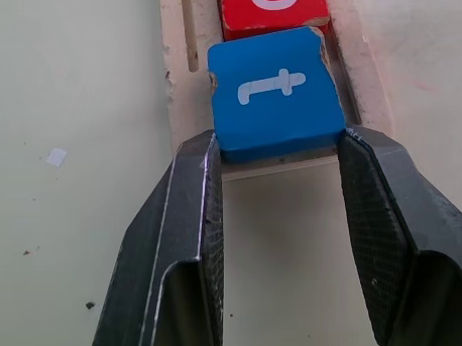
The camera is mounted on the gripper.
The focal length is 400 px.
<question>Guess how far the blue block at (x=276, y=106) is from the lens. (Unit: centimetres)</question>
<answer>9.7 centimetres</answer>
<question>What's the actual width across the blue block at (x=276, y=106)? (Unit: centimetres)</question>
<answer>3.0 centimetres</answer>
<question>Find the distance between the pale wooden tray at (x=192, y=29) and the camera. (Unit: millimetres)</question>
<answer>126 millimetres</answer>
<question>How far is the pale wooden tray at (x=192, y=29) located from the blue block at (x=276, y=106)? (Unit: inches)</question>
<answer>1.8 inches</answer>
